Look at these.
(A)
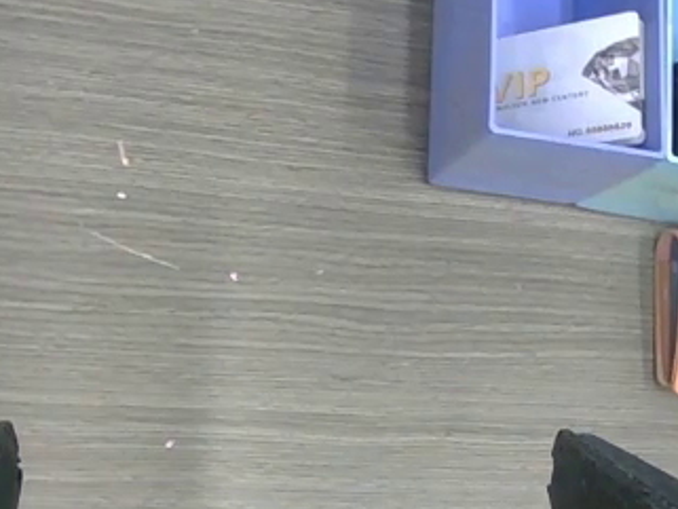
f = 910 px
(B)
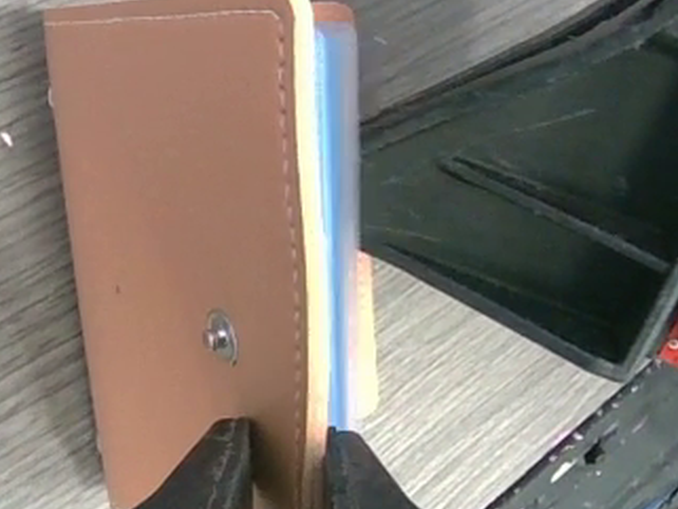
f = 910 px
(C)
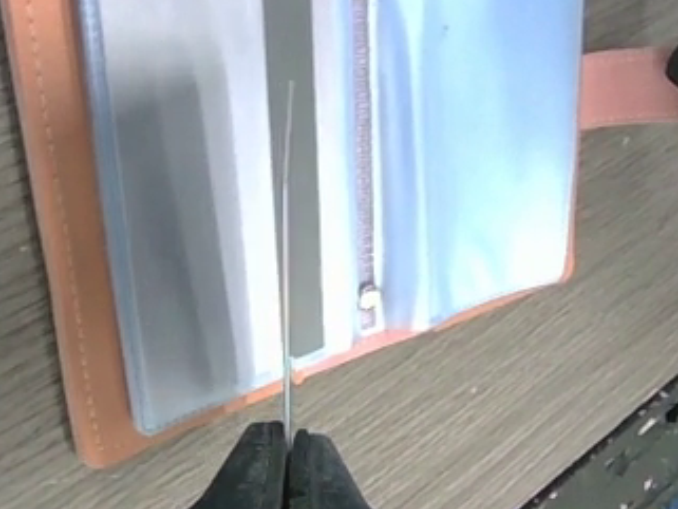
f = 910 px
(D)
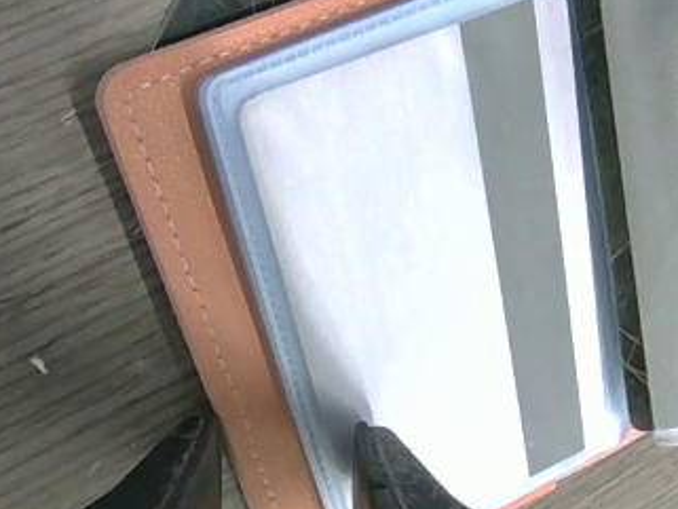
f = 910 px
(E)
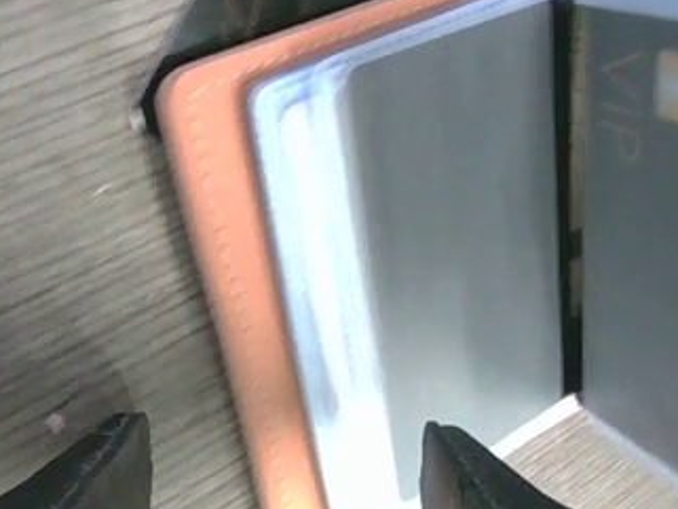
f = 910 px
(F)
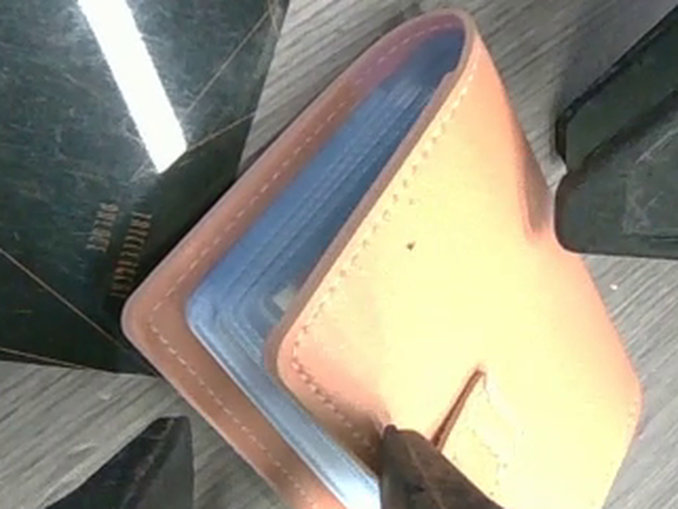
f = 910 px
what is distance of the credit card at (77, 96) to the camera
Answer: 13.6 cm
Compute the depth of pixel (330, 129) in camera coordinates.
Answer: 15.7 cm
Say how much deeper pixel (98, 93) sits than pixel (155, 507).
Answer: 3.0 cm
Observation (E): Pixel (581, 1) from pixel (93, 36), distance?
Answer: 8.6 cm
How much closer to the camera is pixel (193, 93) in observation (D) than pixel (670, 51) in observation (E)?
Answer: 2.2 cm
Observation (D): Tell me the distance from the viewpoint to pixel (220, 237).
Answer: 13.4 cm
